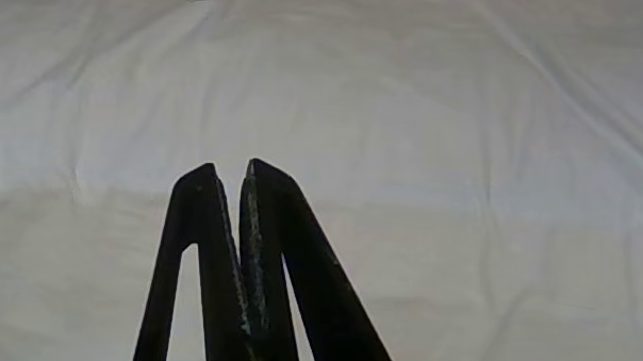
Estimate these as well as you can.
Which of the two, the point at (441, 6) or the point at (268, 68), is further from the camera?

The point at (441, 6)

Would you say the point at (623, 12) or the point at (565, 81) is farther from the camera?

The point at (623, 12)

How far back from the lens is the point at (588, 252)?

~41.0 cm

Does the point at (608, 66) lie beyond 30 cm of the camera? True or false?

True

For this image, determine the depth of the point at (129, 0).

~46.3 cm

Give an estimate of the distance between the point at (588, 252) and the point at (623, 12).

~20.1 cm

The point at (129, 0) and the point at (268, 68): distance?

~12.1 cm

